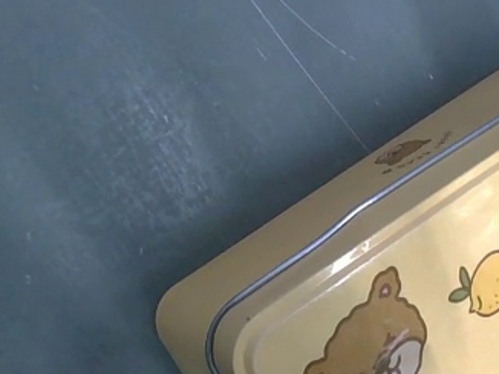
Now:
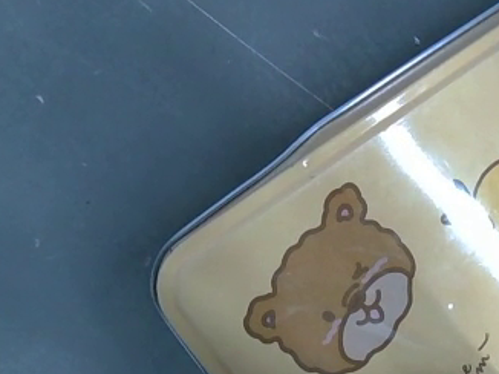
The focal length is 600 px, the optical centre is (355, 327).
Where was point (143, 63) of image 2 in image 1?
[251, 101]
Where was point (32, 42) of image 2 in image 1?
[167, 64]
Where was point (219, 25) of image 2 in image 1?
[312, 80]
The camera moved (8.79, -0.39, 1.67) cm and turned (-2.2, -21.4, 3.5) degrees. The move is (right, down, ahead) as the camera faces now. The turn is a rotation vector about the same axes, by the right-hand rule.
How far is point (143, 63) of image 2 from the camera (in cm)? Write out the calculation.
In image 1: (251, 101)
Lens distortion: small
Corrected for the turn = (251, 101) rotated by (2.2, 21.4, -3.5) degrees = (463, 74)
Parallax in x = 463 - 143 = 320 px
Pixels from centre = 463 - 355 = 108 px
Depth = (focal length * move right - pixels from centre * move ahead) / parallax = (600 * 8.79 - 108 * 1.67) / 320 = (5274 - 180.36) / 320 = 5093.64 / 320 = 15.9 cm
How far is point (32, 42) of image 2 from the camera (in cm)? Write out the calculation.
In image 1: (167, 64)
Lens distortion: small
Corrected for the turn = (167, 64) rotated by (2.2, 21.4, -3.5) degrees = (380, 54)
Parallax in x = 380 - 32 = 348 px
Pixels from centre = 380 - 355 = 25 px
Depth = (focal length * move right - pixels from centre * move ahead) / parallax = (600 * 8.79 - 25 * 1.67) / 348 = (5274 - 41.75) / 348 = 5232.25 / 348 = 15.0 cm
